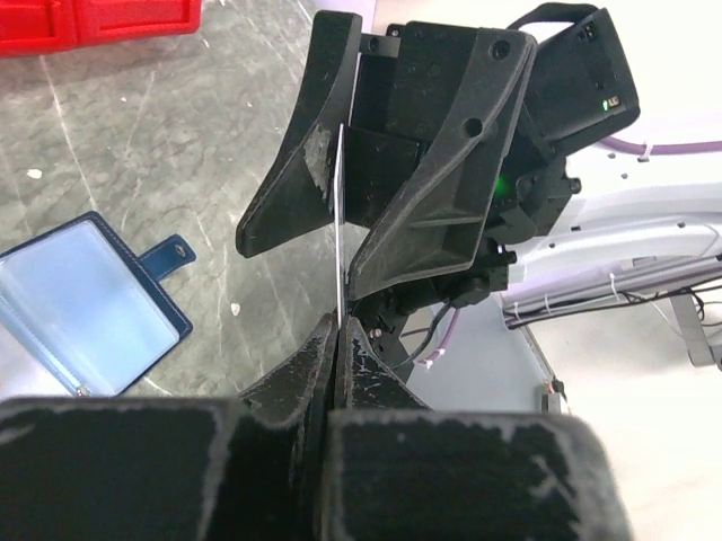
Which of pixel (612,203) and pixel (42,426) is at the front, depth-wise?
Answer:
pixel (42,426)
What's the 3D distance pixel (612,203) to pixel (113,339)? In centimetres, please. Number only.
Answer:
36
What is the depth value of pixel (520,89)? In centimetres, please. Number only.
Answer:
18
Distance of pixel (124,289) from the lens? In centimetres, please. Number only.
Answer:
28
Which sits closer to the camera, pixel (113,339) or pixel (196,64), in this frame?
Answer:
pixel (113,339)
If I'm looking through this camera, how far away is pixel (463,336)? In centimetres, please. Number only.
Answer:
65
